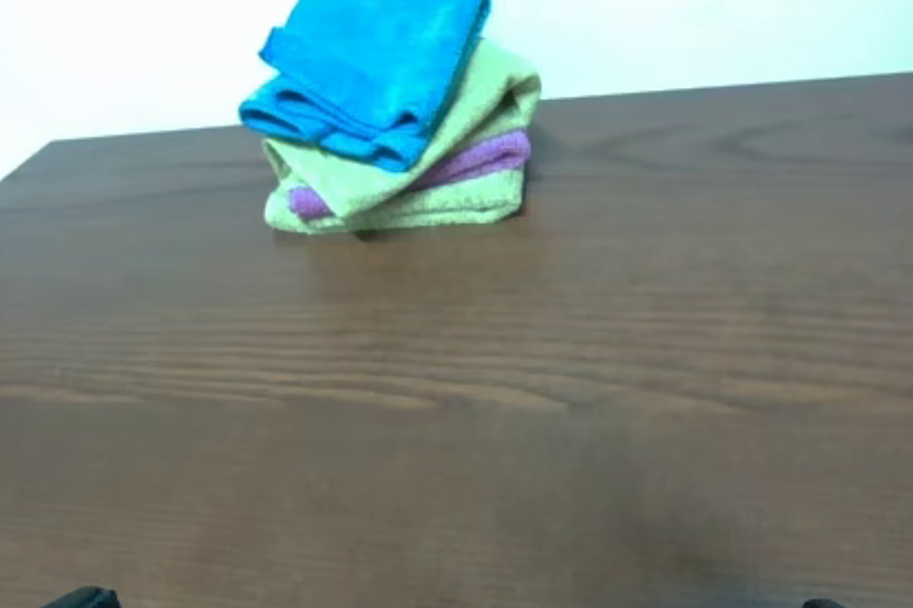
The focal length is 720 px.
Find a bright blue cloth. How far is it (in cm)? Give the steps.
Position in the image: (368, 51)
Opposite edges: (286, 24), (454, 87)
Apparent size = sqrt((454 - 286)^2 + (87 - 24)^2) = 179 px
Physical size ≈ 10.9 cm
Depth = focal length * physical size / apparent size = 720 * 10.9 / 179 = 43.8 cm
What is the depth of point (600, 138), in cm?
51.4
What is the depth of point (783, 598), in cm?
24.1
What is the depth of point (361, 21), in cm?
44.2
